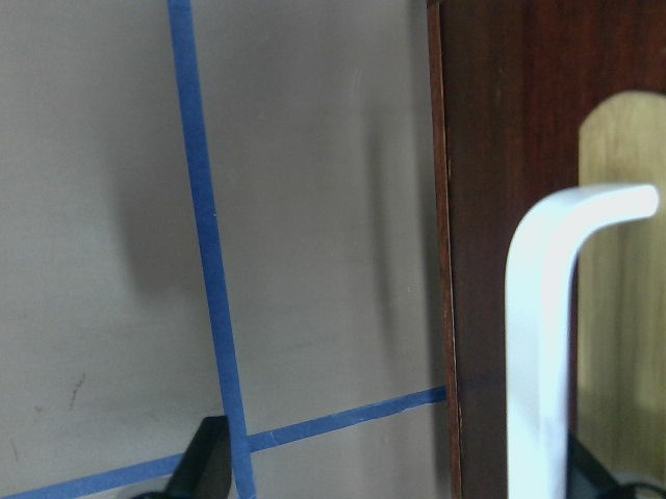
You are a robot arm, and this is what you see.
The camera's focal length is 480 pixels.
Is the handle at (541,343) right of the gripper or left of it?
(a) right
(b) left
a
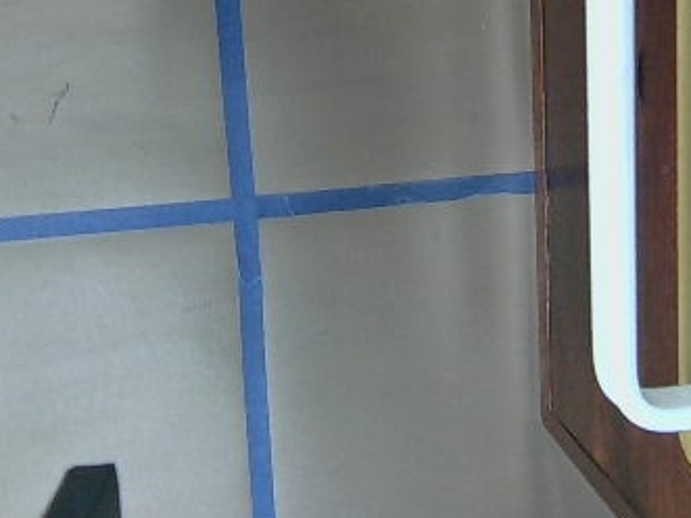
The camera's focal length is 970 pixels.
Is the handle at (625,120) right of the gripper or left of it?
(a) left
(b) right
b
